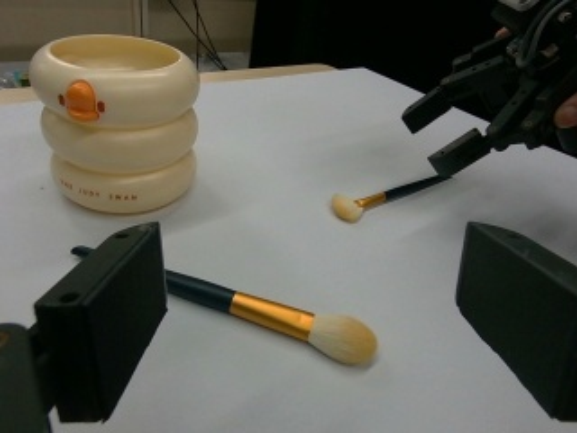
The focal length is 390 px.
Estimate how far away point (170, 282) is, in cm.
22.2
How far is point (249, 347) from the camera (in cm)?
20.4
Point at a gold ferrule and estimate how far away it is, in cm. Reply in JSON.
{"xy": [276, 316], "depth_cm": 21.3}
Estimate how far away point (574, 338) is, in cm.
7.0
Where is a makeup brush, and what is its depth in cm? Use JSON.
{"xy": [336, 332], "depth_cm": 20.4}
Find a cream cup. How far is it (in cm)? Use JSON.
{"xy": [112, 80], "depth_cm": 21.7}
